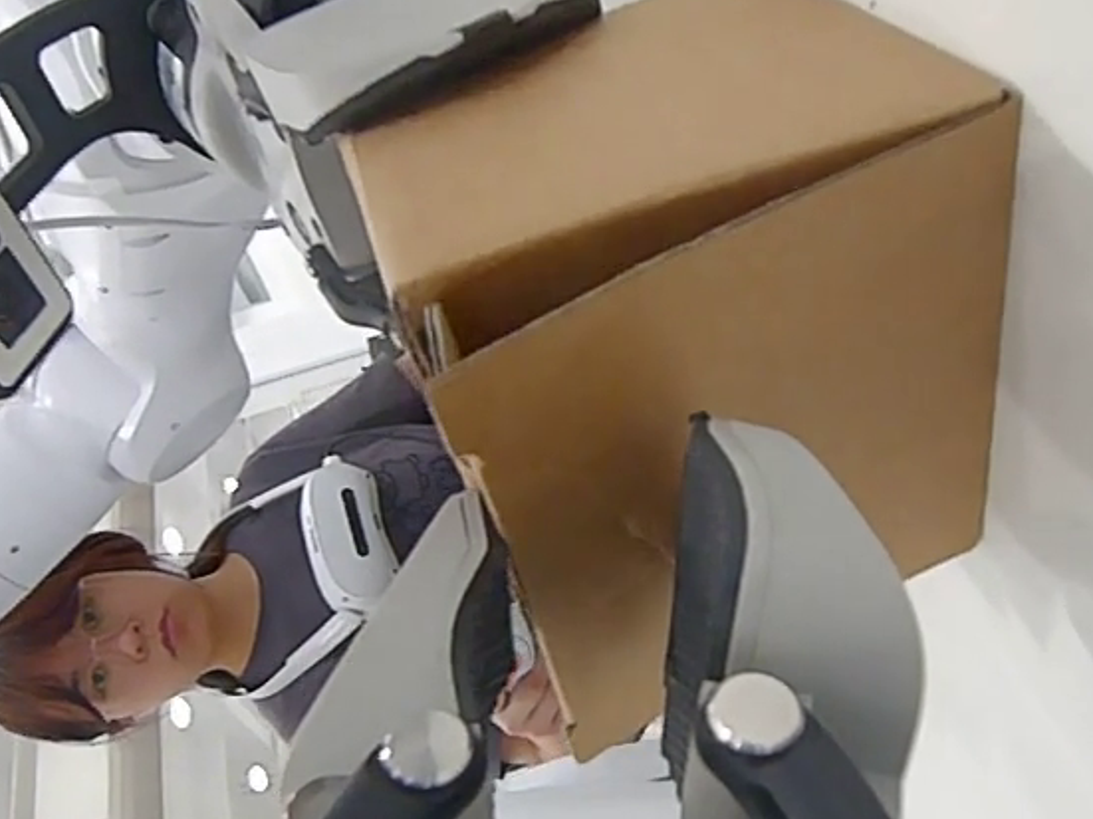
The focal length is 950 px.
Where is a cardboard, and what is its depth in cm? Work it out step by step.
Position in the image: (738, 199)
Endpoints: (453, 446), (1010, 211)
Size in pixels = √((1010 - 453)² + (446 - 211)²) = 605 px
True size ≈ 7.7 cm
Depth = focal length × true size / size in pixels = 950 × 7.7 / 605 = 12.1 cm
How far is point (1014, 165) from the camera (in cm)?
11.6
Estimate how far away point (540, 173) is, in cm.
12.4
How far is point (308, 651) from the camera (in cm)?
93.5
